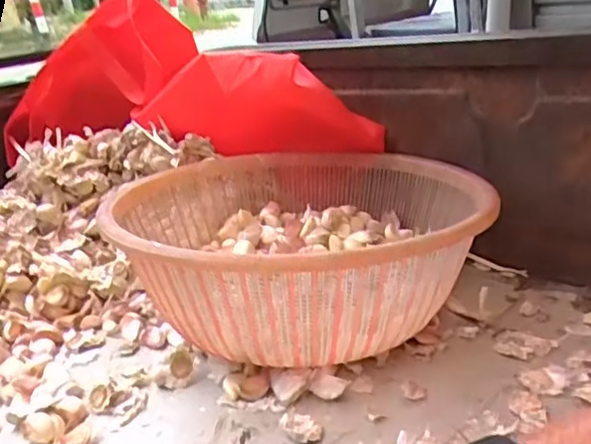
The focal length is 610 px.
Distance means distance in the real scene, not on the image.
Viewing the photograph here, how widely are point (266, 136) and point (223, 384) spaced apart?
354 millimetres

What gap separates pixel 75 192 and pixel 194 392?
1.294 feet

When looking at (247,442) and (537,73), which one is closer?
(247,442)

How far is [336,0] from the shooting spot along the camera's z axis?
239.8 cm

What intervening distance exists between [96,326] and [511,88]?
513mm

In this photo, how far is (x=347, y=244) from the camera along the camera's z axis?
2.099ft

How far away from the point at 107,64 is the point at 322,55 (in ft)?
1.166

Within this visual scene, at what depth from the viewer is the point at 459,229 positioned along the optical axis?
17.67 inches

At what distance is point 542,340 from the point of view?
0.531 meters

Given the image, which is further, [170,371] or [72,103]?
[72,103]

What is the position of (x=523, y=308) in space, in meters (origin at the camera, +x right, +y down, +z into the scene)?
(0.220, 0.083, 0.584)

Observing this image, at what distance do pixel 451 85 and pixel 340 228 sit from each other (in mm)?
196

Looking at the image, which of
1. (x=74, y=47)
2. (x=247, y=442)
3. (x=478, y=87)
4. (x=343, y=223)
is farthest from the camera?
(x=74, y=47)

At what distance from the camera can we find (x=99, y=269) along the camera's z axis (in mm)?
730

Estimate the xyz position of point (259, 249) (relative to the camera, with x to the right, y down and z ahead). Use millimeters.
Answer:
(-38, 28, 641)

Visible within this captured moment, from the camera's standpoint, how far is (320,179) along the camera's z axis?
0.765 m

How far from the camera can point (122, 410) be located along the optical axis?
1.733 ft

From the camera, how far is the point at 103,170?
0.849 meters

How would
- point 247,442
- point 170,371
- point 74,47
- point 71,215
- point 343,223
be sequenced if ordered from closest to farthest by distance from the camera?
point 247,442 → point 170,371 → point 343,223 → point 71,215 → point 74,47

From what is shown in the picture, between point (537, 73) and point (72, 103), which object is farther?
point (72, 103)

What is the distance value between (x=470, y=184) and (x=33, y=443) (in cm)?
45.5

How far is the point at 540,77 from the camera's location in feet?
1.827

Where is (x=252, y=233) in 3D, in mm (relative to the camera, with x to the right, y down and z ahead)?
(-45, 12, 648)
